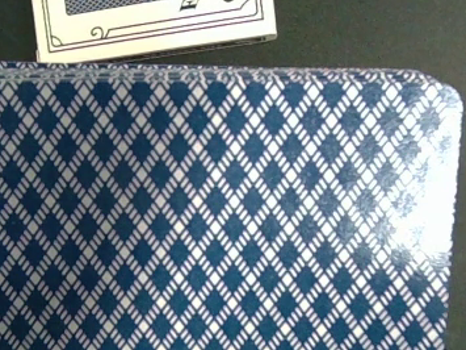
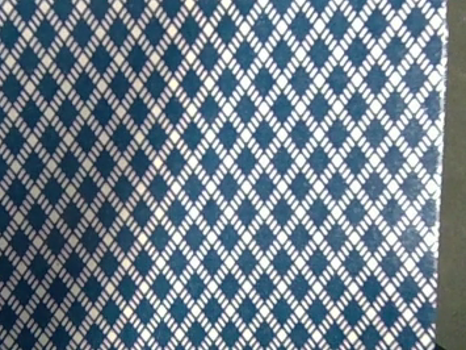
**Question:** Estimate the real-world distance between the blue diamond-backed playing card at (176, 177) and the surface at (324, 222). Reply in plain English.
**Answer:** Close to 0.018 metres.

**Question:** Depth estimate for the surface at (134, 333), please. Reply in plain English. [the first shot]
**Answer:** Somewhere near 0.066 metres.

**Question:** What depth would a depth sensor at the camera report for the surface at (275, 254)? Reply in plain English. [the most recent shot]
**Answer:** Roughly 0.063 metres.

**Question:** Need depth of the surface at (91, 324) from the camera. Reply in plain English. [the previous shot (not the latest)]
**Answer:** 0.065 metres from the camera.

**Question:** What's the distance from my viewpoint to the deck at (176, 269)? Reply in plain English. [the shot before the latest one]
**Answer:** That's 0.064 metres.

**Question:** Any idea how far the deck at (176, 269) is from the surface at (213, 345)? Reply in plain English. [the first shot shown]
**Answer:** Best guess: 0.011 metres.

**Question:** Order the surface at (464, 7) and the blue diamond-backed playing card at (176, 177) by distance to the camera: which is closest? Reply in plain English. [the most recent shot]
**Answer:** The blue diamond-backed playing card at (176, 177) is nearer the lens.

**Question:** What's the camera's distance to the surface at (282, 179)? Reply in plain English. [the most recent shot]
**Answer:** That's 0.062 metres.

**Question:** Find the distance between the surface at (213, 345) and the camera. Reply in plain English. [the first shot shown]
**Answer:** I'd say 0.066 metres.

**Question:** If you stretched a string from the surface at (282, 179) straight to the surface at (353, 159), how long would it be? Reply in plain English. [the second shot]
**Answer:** Looks like 0.009 metres.

